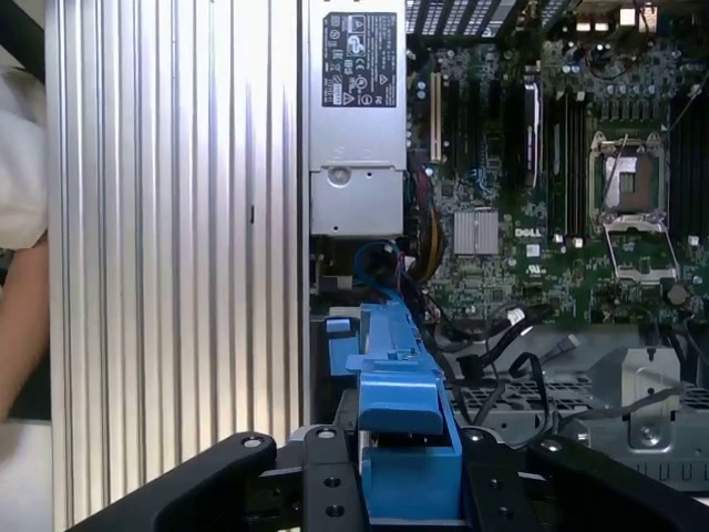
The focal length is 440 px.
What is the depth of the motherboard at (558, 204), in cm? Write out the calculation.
Real size ~ 27.8 cm
Opposite edges: (558, 39), (558, 321)
Apparent size = 321 - 39 = 282 px
Distance from the camera = focal length * real size / apparent size = 440 * 27.8 / 282 = 43.4 cm
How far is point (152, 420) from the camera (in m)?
0.471
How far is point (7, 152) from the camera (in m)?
0.459
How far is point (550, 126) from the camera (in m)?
0.426
